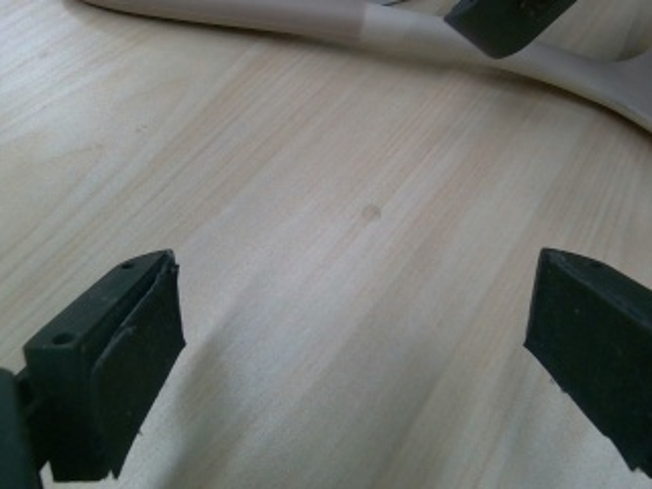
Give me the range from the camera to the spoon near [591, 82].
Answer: 17.3 cm
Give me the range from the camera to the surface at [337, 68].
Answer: 17.5 cm
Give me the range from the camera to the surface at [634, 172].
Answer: 16.3 cm
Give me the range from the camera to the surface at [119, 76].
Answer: 16.6 cm
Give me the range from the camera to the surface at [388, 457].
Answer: 11.4 cm
